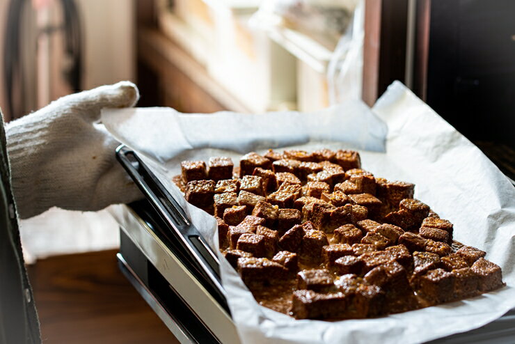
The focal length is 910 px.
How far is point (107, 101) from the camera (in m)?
1.148
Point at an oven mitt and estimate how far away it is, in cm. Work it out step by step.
Position in the image: (69, 154)
Endpoints: (19, 215), (131, 83)
Size in pixels = sqrt((131 - 19)^2 + (215 - 83)^2) = 173 px
Actual size: about 21.2 cm
Distance from the camera = focal length * actual size / size in pixels = 910 * 21.2 / 173 = 111.5 cm
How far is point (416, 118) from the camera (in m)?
1.215
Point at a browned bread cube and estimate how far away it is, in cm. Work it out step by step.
Position in the image: (318, 305)
Endpoints: (291, 304), (347, 305)
Size in pixels = sqrt((347 - 291)^2 + (305 - 304)^2) = 56 px
Actual size: about 4.9 cm
Distance from the camera = focal length * actual size / size in pixels = 910 * 4.9 / 56 = 79.6 cm
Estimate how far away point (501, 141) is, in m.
1.183
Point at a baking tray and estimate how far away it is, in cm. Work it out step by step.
Position in the image: (176, 225)
Endpoints: (122, 145), (229, 313)
Size in pixels = sqrt((229 - 122)^2 + (313 - 145)^2) = 199 px
Actual size: about 20.3 cm
Distance from the camera = focal length * actual size / size in pixels = 910 * 20.3 / 199 = 92.8 cm
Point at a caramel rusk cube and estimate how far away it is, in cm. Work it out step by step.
Position in the image: (260, 271)
Endpoints: (237, 269), (287, 274)
Size in pixels = sqrt((287 - 237)^2 + (274 - 269)^2) = 50 px
Actual size: about 4.6 cm
Distance from the camera = focal length * actual size / size in pixels = 910 * 4.6 / 50 = 83.7 cm
